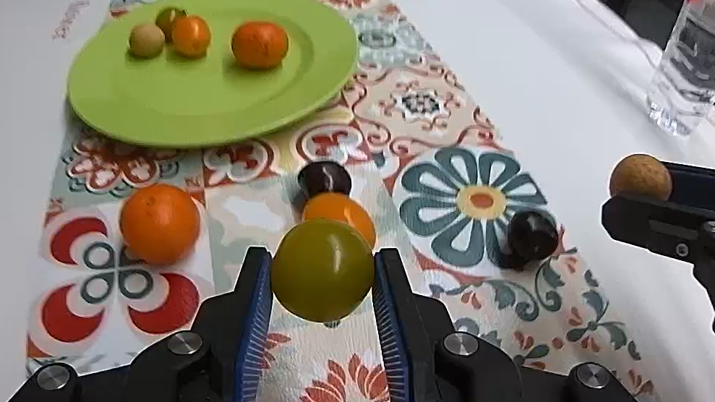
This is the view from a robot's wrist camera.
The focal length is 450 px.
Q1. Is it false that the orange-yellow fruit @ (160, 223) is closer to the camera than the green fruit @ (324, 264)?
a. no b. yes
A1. b

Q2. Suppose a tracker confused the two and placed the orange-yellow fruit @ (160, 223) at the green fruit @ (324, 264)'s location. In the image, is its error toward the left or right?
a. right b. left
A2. a

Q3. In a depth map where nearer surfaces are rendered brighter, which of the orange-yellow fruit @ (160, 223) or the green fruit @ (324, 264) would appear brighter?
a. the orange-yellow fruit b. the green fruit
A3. b

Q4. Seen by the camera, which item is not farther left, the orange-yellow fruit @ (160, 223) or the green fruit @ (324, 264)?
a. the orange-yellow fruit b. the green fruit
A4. b

